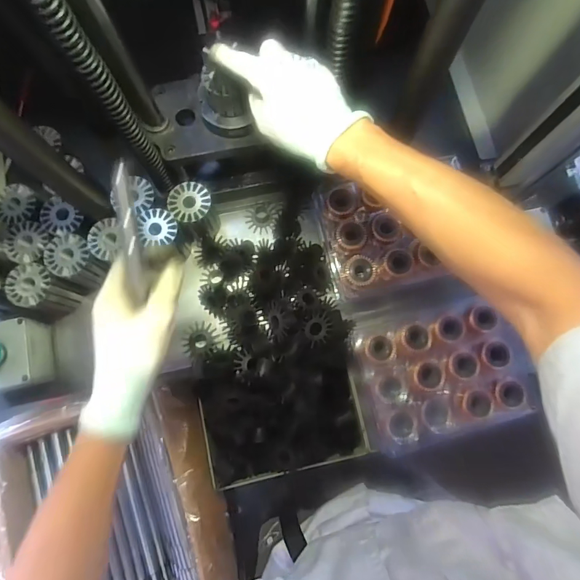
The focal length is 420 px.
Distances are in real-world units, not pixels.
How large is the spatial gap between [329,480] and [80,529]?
0.94 metres

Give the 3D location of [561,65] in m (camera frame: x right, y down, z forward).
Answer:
(0.305, -0.252, 0.456)

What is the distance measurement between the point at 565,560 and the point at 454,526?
0.14 metres

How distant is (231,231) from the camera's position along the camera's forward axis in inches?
24.02

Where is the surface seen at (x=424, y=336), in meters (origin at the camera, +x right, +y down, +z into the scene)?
(0.167, 0.058, 0.515)

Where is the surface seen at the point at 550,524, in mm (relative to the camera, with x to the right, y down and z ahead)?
(165, 148, 264)

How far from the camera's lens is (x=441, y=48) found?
35.2 cm

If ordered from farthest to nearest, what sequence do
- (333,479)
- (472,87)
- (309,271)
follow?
(333,479)
(472,87)
(309,271)

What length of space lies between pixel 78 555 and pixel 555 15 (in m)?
0.70

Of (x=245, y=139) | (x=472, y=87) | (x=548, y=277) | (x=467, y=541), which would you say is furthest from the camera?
(x=472, y=87)

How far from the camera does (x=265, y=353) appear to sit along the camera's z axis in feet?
1.70

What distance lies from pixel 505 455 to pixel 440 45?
1.649ft

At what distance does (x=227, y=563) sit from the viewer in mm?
559

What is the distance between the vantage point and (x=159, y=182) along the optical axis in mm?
529

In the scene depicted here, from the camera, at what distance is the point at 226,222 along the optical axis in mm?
611

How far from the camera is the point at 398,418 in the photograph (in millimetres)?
526

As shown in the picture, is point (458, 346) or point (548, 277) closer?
point (548, 277)

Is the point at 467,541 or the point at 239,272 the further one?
the point at 239,272

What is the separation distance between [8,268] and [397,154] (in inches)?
18.48

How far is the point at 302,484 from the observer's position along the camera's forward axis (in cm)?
118.1

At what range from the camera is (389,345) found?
511 mm

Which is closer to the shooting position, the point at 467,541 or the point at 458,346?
the point at 467,541

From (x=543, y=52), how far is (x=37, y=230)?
65.0cm
